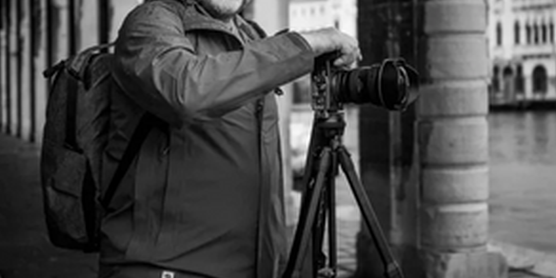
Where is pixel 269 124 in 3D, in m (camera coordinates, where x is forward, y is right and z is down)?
(2.14, -0.02, -0.03)

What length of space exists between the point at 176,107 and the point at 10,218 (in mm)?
8005

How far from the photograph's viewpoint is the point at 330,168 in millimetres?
2330

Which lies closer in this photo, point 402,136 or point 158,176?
point 158,176

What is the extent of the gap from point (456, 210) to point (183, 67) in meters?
4.07

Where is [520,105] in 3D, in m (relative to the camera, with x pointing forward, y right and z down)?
(61.05, 14.87, -2.04)

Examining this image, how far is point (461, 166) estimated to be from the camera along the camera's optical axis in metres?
5.75

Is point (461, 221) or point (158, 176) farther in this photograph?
point (461, 221)

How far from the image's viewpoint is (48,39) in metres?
21.1

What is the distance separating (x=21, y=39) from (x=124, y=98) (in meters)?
23.1

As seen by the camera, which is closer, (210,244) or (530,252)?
(210,244)

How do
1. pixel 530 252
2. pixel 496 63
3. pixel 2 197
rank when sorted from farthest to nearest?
pixel 496 63 → pixel 2 197 → pixel 530 252

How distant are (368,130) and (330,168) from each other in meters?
4.12

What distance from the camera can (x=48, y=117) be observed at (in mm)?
2133

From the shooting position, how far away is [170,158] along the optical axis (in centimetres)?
199

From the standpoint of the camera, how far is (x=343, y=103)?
233 centimetres

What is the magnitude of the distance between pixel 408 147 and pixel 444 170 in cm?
34

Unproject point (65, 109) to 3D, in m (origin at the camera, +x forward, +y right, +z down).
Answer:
(2.08, -0.45, -0.06)

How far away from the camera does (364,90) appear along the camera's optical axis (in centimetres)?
216

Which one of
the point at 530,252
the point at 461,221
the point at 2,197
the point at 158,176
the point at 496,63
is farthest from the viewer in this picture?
the point at 496,63

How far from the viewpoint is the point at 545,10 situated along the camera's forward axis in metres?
69.8

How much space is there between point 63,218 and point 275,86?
550 mm

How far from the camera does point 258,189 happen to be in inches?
81.9
